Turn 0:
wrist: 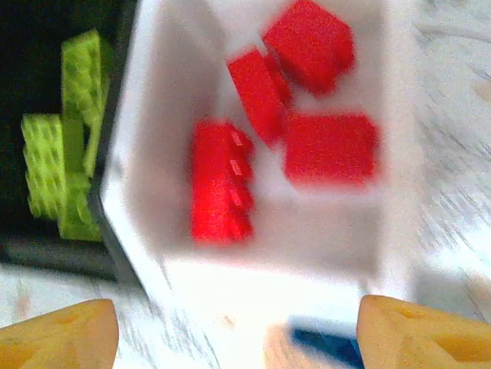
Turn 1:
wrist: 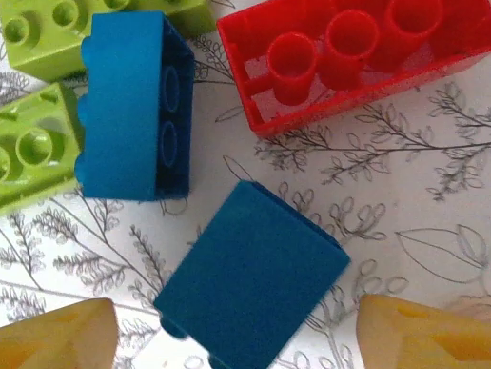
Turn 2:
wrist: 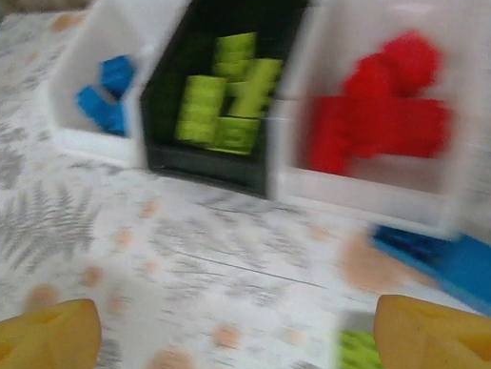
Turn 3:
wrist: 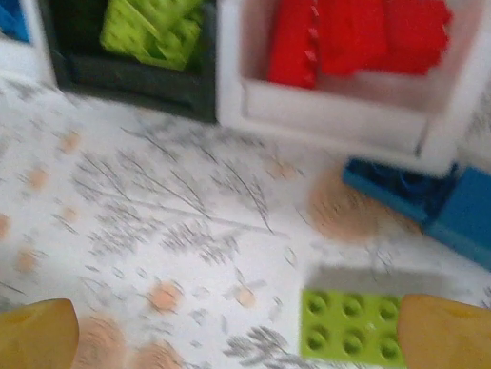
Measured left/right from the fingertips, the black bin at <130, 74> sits 62mm left.
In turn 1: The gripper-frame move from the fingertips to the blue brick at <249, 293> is 3mm right, 10mm up and 3mm back.
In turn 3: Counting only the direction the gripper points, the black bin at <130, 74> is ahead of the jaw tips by 160mm.
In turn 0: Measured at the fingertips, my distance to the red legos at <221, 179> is 101mm.
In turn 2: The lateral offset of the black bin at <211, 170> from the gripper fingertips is 17mm left.
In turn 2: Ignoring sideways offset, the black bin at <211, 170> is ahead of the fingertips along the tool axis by 205mm.
